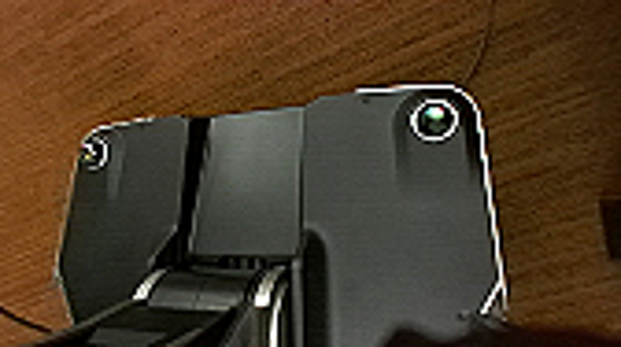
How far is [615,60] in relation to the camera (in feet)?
1.967

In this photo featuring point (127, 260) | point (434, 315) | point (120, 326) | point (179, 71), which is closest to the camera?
point (120, 326)

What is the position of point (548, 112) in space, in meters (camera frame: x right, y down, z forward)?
(0.446, -0.114, 0.622)

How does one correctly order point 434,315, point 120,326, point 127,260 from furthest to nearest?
point 127,260
point 434,315
point 120,326

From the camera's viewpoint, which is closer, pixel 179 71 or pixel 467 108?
pixel 467 108

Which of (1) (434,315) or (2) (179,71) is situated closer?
(1) (434,315)

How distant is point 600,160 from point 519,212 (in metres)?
0.163

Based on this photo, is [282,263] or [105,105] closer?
[282,263]

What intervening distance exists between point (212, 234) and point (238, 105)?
390mm

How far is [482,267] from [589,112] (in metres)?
0.433

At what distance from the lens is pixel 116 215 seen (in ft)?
1.716

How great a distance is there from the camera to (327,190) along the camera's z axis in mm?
434

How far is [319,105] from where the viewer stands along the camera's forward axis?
46.8cm

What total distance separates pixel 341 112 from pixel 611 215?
50.6 cm

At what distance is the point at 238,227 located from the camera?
48.8 centimetres

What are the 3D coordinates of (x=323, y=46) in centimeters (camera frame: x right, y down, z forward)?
(3.0, -28.0, 73.1)

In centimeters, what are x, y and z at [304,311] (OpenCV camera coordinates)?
(-0.6, 16.6, 39.9)

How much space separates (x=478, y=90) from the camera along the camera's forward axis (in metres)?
0.668

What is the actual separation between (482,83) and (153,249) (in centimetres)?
66.5

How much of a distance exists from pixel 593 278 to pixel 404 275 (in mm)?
429

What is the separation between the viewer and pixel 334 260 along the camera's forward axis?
41.1 centimetres

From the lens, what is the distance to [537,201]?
61.4cm

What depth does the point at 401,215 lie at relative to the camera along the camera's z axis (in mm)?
411
